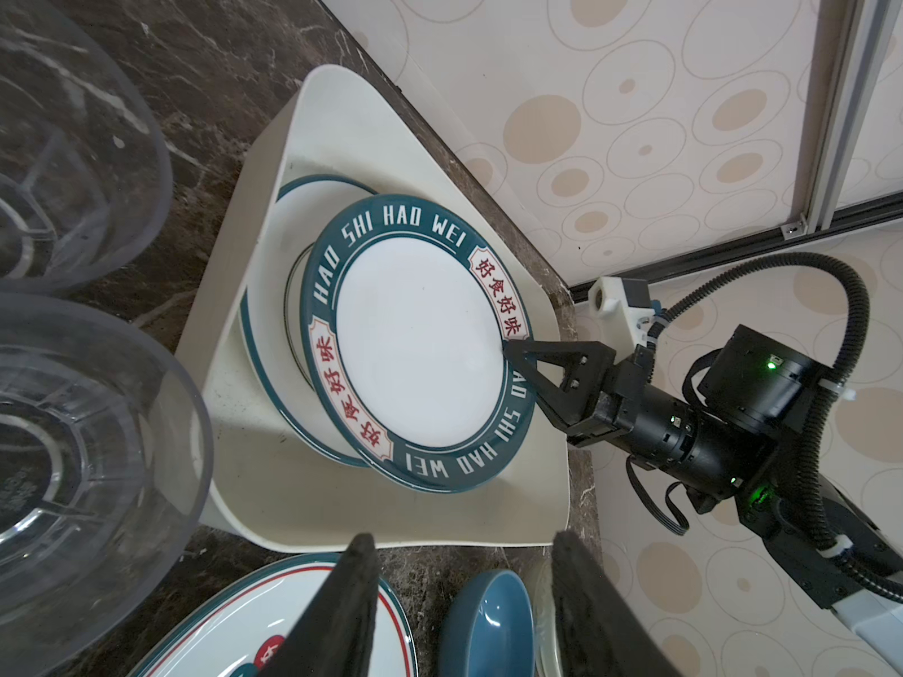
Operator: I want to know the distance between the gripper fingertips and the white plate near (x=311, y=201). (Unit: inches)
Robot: About 9.3 inches.
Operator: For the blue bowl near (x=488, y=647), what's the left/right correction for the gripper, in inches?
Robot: Right 1.0 inches.
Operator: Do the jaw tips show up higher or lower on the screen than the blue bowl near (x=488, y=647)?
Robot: Higher.
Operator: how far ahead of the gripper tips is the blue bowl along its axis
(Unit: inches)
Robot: About 5.0 inches.
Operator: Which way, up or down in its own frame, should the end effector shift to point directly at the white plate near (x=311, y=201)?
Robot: Up.
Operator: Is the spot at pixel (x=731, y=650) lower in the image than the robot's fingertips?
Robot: Yes.
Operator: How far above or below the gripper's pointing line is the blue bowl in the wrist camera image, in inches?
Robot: Down 11.7 inches.
